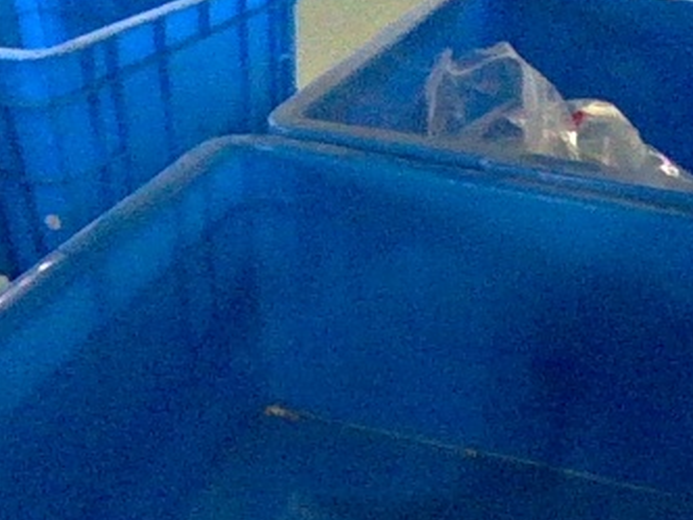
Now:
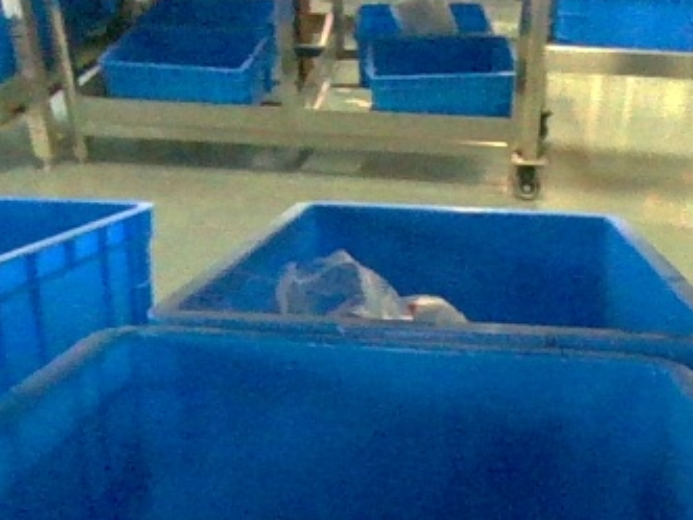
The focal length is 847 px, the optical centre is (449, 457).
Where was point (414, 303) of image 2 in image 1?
[581, 111]
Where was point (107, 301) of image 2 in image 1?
[244, 75]
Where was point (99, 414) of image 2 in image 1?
[204, 240]
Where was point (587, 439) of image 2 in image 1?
out of view
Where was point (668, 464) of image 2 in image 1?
out of view
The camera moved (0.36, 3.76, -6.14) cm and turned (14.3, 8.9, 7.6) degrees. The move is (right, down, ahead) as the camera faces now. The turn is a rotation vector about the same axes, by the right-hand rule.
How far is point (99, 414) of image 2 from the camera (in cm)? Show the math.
Match in image 1: (204, 240)
Lens distortion: small
Without the rotation = (204, 240) rotated by (-14.3, -8.9, -7.6) degrees = (49, 493)
Parallax in y = 493 - 414 = 79 px
Pixels from centre = 493 - 457 = 36 px
Depth = (focal length × move down - pixels from centre × move ahead) / parallax = (847 × 3.76 - 36 × (-6.14)) / 79 = (3184.72 - (-221.04)) / 79 = 3405.76 / 79 = 43.1 cm
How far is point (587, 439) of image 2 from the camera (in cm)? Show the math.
Match in image 1: out of view, so can't triangulate
Depth ≈ 46.9 cm
